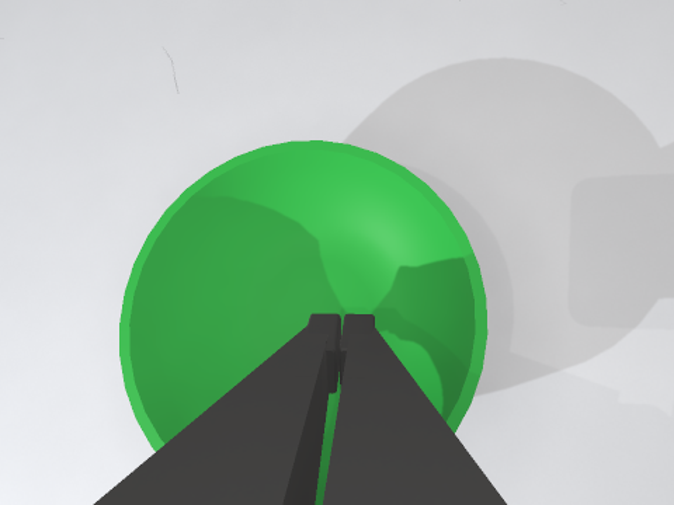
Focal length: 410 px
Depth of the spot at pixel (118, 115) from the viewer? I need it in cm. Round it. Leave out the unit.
17
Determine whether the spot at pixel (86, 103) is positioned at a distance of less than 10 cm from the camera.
no
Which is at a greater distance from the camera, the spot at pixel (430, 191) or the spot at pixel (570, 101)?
spot at pixel (570, 101)
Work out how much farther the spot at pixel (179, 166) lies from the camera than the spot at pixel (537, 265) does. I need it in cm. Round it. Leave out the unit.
3
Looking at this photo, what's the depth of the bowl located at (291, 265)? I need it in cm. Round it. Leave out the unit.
14
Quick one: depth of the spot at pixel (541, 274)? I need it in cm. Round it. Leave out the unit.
13
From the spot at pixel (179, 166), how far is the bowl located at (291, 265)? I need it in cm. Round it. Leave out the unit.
6
